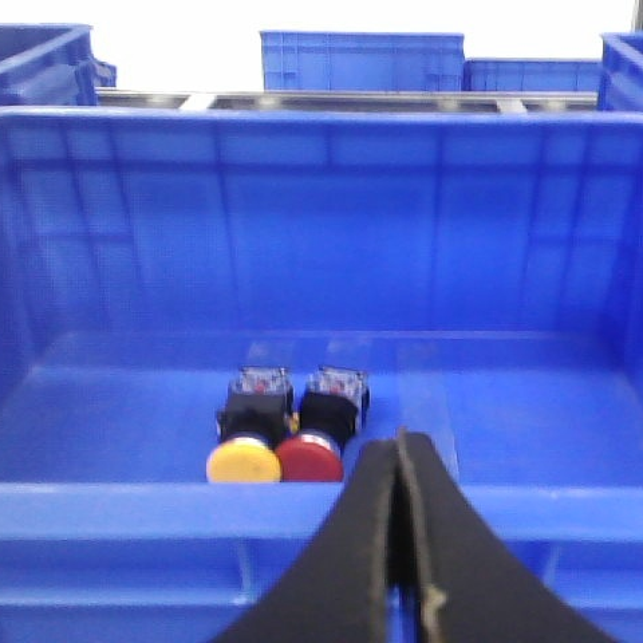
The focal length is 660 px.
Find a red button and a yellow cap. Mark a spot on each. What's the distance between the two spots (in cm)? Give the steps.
Red button: pixel (306, 461), depth ≈ 35.9 cm
Yellow cap: pixel (237, 461), depth ≈ 34.7 cm
Gap in the image plane ≈ 3.4 cm
Depth gap = 35.9 - 34.7 = 1.2 cm
Total distance = sqrt(gap in the image plane^2 + depth gap^2) = sqrt(3.4^2 + 1.2^2) = 3.6 cm
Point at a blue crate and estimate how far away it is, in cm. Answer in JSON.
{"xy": [574, 298], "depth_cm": 47.2}
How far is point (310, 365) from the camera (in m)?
0.455
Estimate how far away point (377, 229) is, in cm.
44.1
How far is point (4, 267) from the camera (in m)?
0.413
